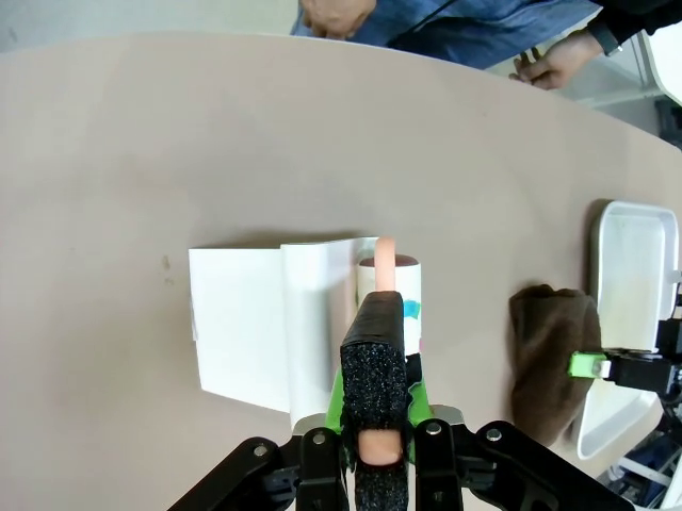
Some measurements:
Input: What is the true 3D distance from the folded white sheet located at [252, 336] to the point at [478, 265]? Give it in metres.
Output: 0.220 meters
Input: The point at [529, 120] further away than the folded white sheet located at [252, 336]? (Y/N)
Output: Y
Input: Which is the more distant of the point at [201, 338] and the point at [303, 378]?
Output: The point at [201, 338]
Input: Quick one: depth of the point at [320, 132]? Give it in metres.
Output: 0.279 meters
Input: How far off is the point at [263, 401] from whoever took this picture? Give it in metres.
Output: 0.226 meters
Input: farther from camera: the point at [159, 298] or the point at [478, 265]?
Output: The point at [478, 265]
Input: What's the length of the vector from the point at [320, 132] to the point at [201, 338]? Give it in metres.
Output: 0.171 meters
